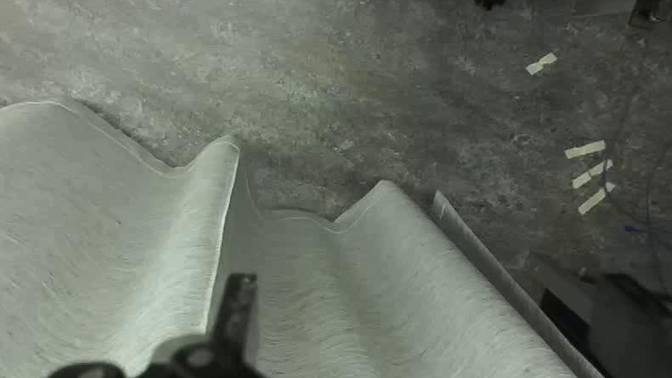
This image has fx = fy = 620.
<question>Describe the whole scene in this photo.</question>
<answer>A large piece of pale, greyish fabric hangs in wavy folds across the lower part of the view, above a mottled grey floor. A few short strips of light tape are stuck to the floor on the right. Dark, blurry parts show at the bottom edge, and dark objects sit in the lower right corner.</answer>
<question>Is the floor at (162, 17) less than 4 meters out from the lens? Yes or no?</question>
<answer>Yes</answer>
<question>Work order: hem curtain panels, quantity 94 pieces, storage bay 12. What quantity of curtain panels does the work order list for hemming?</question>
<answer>The work order lists 94 pieces.</answer>
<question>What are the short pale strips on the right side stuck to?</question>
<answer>The mottled grey floor</answer>
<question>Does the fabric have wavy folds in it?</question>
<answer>Yes, it does.</answer>
